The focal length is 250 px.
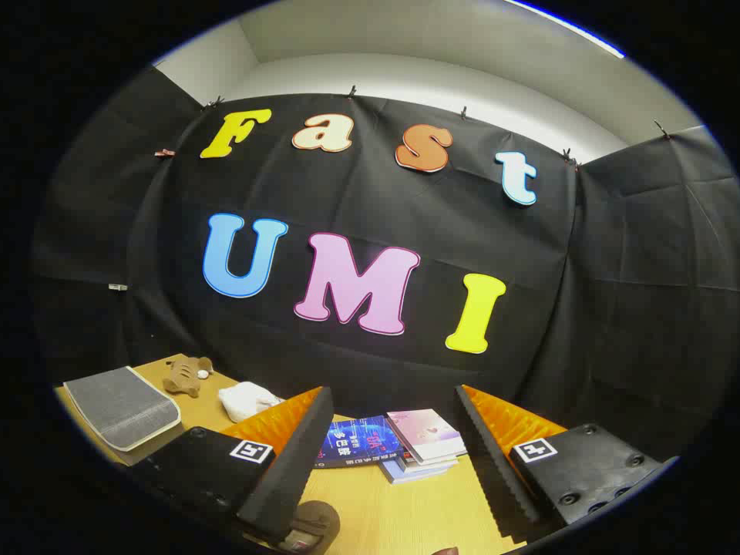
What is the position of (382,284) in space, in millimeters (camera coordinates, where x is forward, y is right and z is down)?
(802, 40, 26)

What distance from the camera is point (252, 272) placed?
2.653 ft

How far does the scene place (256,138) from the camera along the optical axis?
0.83m

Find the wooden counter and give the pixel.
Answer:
(415, 516)

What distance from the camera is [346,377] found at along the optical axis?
0.79 metres

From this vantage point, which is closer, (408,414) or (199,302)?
(408,414)

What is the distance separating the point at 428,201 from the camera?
0.81m

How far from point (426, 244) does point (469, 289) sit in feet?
0.74

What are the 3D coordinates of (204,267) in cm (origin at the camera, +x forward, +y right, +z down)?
(81.7, -63.3, -4.9)

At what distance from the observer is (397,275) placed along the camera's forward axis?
801mm

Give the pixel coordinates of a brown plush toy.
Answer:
(187, 375)

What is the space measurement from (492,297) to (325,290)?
564 mm

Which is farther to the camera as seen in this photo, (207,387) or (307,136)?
(307,136)

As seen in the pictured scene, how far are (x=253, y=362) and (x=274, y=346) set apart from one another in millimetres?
122

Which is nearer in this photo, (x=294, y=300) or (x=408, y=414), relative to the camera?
(x=408, y=414)

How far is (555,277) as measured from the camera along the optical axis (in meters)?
0.79

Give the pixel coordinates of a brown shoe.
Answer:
(314,523)

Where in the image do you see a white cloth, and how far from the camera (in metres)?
(247, 399), 0.522 metres

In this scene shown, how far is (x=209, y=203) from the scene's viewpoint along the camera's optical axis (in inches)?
32.57

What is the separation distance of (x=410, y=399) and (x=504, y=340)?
41.9cm

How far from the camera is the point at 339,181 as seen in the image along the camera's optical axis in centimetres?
81.5
